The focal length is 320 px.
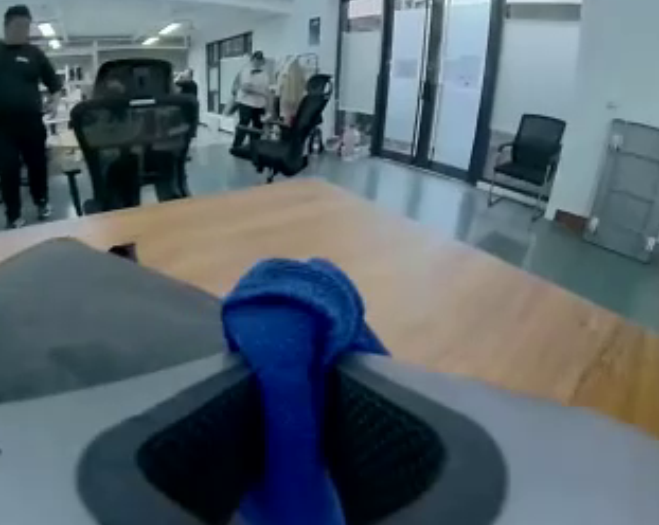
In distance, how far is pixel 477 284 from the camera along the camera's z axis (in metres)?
0.569

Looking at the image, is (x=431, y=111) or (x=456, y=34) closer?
(x=456, y=34)

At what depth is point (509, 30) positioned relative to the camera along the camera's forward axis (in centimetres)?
275.1

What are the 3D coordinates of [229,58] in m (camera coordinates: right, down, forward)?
(-1.959, -4.048, 5.302)

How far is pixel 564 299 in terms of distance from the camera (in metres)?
0.537

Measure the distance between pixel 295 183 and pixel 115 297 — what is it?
790 mm

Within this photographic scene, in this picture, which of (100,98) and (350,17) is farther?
(350,17)

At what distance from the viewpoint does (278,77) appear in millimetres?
4852

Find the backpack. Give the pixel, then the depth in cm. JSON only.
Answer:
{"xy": [47, 310], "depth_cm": 19.7}

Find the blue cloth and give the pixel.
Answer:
[293,390]

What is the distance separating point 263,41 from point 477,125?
4.570 m

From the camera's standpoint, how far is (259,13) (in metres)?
4.636

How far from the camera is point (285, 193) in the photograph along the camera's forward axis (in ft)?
2.913

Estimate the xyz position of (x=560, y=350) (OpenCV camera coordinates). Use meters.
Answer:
(0.336, 0.140, 0.429)

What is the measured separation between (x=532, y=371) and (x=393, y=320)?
20.3cm

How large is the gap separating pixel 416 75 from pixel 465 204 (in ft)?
6.503

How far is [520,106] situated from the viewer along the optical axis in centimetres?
302.7

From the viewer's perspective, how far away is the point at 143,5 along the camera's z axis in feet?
11.912

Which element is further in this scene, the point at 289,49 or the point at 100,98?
the point at 289,49
